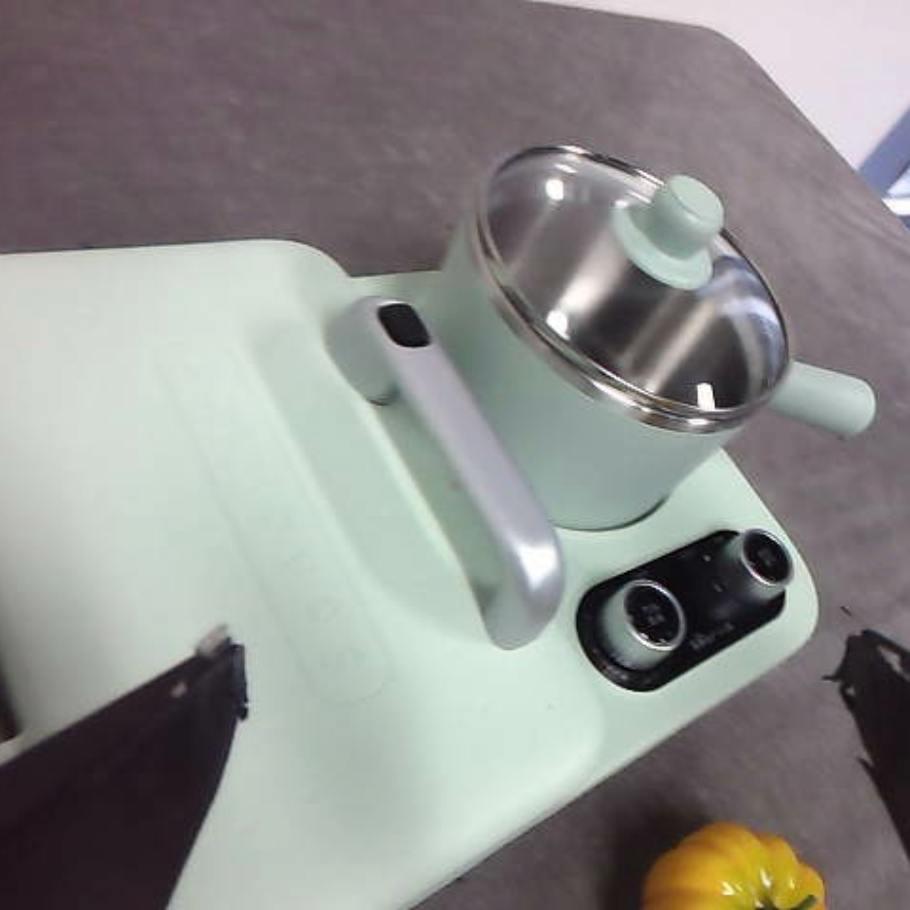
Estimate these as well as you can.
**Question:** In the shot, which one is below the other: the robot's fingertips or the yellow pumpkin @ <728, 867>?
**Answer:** the yellow pumpkin @ <728, 867>

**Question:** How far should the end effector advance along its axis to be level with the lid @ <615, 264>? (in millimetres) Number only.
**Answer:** 253

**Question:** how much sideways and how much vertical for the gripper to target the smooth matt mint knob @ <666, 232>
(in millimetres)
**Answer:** right by 47 and up by 34

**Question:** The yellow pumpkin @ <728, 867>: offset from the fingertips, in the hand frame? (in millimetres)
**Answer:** right by 71, down by 203 and forward by 160

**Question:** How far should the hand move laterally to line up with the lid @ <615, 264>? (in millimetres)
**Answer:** right by 27

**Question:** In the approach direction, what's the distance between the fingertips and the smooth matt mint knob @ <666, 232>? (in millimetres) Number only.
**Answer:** 253

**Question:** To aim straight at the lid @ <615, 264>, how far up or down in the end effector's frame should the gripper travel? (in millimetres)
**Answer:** up by 21

